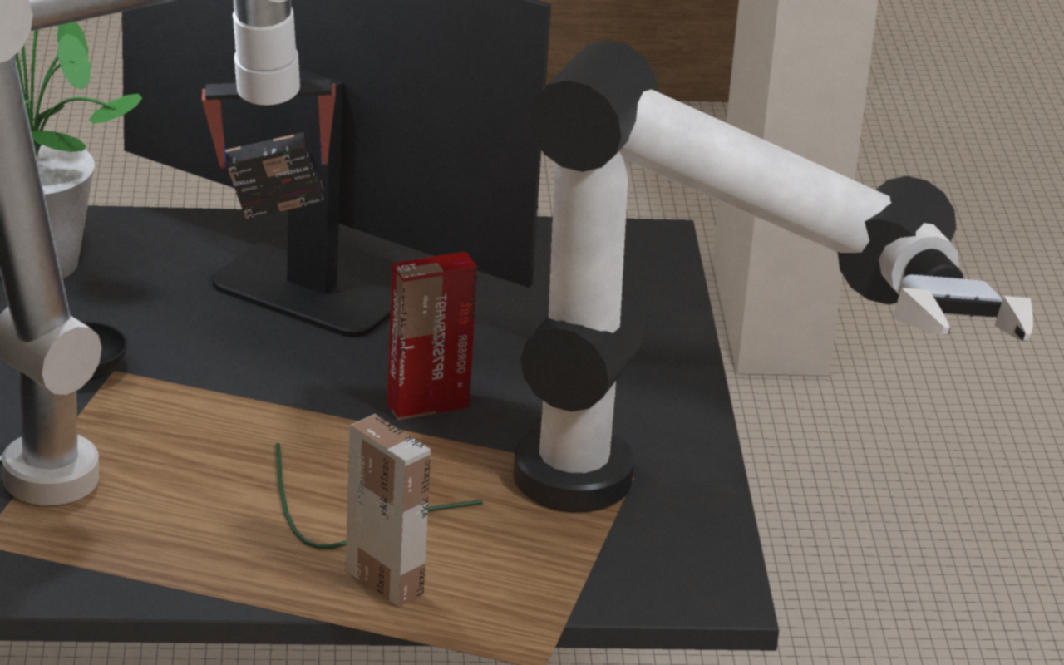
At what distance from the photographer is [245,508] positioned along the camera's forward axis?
3116mm

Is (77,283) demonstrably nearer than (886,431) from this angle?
Yes

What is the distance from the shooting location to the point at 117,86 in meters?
5.459

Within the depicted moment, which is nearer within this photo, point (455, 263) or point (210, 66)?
point (455, 263)

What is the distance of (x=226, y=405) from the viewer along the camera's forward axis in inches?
129.37

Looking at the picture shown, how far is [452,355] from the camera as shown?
3264mm

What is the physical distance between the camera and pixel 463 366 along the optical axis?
3.277 m

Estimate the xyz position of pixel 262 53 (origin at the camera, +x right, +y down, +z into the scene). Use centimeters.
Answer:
(-28.1, -29.1, 306.6)

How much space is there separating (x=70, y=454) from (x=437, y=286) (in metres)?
0.437

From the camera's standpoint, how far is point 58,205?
342.5 centimetres

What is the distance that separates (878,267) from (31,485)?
0.914 metres

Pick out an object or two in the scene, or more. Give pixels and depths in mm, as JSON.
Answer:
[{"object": "box", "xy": [431, 335], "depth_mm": 3239}]

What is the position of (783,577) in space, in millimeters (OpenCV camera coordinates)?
(363, 353, 4246)

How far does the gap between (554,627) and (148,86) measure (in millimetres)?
943

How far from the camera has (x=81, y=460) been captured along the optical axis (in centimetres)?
311.3

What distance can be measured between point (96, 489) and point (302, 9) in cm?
61.3

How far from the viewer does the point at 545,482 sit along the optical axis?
3.133 metres
